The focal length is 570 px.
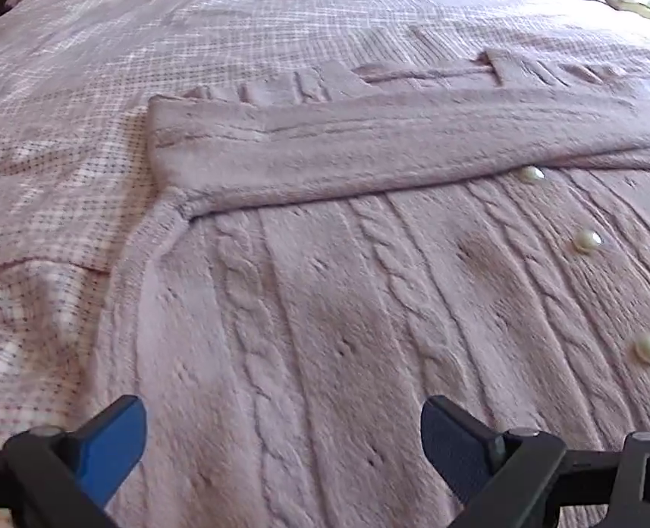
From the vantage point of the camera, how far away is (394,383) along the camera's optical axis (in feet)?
0.68

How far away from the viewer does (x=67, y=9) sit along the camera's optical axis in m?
1.01

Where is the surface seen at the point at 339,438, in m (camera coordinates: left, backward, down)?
(-0.006, -0.191, 0.061)

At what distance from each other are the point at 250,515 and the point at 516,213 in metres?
0.21

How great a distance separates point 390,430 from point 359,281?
78mm

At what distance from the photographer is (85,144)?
0.39 metres

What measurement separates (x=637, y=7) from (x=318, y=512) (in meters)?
1.02

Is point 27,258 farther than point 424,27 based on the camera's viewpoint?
No

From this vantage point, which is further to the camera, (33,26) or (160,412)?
(33,26)

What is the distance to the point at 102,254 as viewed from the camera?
0.27 meters

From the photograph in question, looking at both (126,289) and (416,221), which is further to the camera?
(416,221)

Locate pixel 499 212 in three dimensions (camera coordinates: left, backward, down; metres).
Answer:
(-0.093, -0.289, -0.027)

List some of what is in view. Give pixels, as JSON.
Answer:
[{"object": "pink cable-knit cardigan", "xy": [351, 285]}]

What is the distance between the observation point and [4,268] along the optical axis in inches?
10.48

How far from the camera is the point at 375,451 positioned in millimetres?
187

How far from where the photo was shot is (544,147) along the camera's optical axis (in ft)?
1.08

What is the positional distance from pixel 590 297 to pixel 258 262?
15.7 cm

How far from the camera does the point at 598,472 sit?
0.09 metres
